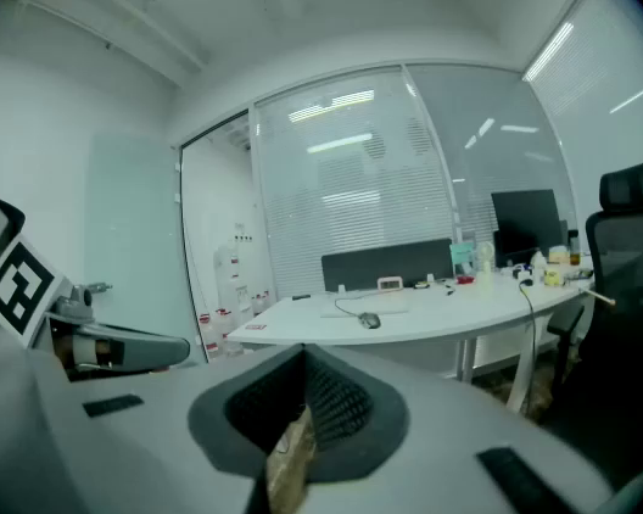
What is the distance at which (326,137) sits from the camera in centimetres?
116.4

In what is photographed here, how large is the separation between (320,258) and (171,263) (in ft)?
4.333

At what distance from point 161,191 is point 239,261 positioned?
1.411 m

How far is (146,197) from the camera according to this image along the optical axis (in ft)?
3.687

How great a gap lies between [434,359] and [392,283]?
0.695 m

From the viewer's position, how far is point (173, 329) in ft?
4.079

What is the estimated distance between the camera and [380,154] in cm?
109.9

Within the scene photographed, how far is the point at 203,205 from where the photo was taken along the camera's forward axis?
2065 millimetres

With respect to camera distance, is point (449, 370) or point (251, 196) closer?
point (449, 370)

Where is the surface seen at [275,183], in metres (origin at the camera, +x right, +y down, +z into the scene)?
(-0.326, -0.534, 1.243)

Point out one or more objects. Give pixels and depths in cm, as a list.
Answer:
- distant mouse [372,320]: 59.4 cm

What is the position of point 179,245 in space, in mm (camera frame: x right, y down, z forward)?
(-1308, -103, 1421)

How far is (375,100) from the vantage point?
42.74 inches

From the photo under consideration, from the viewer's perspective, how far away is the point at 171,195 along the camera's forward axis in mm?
1353

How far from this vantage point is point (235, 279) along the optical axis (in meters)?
2.164

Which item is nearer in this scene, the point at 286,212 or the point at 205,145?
the point at 286,212

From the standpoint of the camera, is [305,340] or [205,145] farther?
[205,145]

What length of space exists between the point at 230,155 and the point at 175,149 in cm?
141.0
